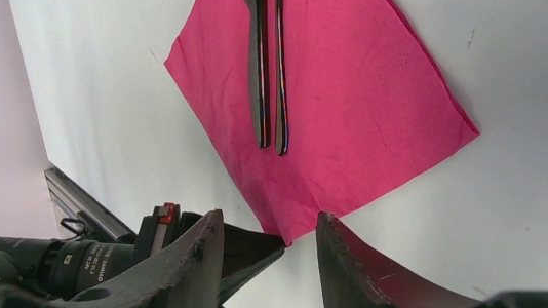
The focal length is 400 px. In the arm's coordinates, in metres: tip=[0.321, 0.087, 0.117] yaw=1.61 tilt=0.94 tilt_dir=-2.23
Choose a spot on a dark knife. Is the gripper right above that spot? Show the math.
Dark knife: pixel (256, 54)
Spot straight below the gripper: (410, 156)
Offset right in the picture ≈ -0.117 m
Offset up in the picture ≈ 0.050 m
Picture right, in the arm's axes = (cos(yaw), sin(yaw)) = (cos(1.61), sin(1.61)) = (-0.039, 0.999)
Picture up, in the arm's axes = (-sin(yaw), cos(yaw)) = (-0.999, -0.039)
Move = offset right × picture right + offset up × picture up = -0.117 × (-0.039, 0.999) + 0.050 × (-0.999, -0.039) = (-0.045, -0.119) m
New position = tip + move = (0.321, 0.087) + (-0.045, -0.119) = (0.276, -0.032) m
Distance to move = √((-0.045)² + (-0.119)²) = 0.127 m
Lined up (within 0.02 m)? 0.127 ≥ 0.02, so no
